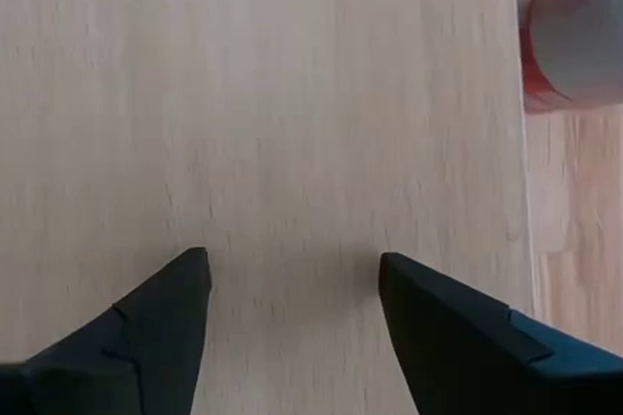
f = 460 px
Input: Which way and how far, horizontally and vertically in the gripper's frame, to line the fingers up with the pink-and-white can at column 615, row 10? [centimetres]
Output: 11.0 cm to the right, 5.8 cm up.
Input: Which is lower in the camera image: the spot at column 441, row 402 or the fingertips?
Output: The spot at column 441, row 402.
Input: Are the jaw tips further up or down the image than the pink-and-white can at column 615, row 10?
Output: Down.
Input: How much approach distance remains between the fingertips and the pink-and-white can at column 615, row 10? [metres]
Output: 0.072 m.
